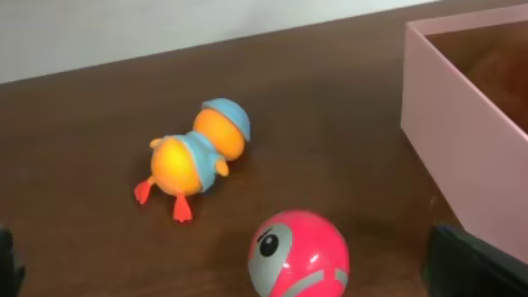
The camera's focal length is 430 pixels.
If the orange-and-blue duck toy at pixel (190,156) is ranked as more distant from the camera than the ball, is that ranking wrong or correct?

correct

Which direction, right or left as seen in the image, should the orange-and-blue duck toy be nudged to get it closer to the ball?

right

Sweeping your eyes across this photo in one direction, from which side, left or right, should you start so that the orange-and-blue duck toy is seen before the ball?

left

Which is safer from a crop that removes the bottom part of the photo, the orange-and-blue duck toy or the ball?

the orange-and-blue duck toy

